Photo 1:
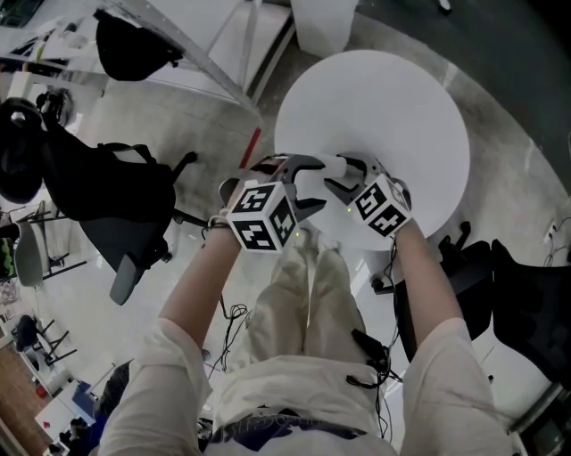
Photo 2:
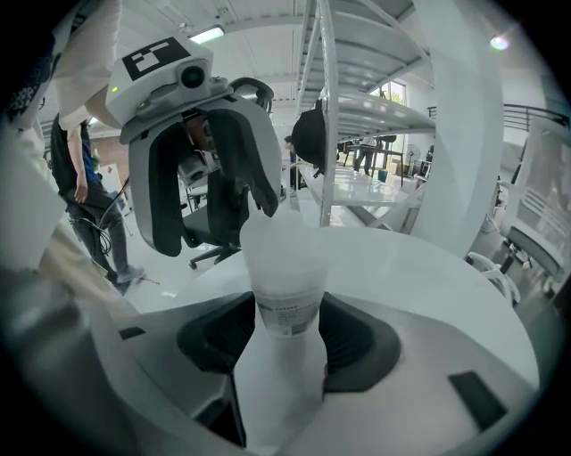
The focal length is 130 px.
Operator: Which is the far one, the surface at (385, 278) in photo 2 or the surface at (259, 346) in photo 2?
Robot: The surface at (385, 278) in photo 2.
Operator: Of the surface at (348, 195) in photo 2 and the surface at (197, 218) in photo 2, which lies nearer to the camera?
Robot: The surface at (348, 195) in photo 2.
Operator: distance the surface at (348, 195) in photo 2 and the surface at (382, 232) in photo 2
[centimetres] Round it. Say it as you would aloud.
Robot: Forty centimetres.
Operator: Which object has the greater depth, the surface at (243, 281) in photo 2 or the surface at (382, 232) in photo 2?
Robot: The surface at (382, 232) in photo 2.
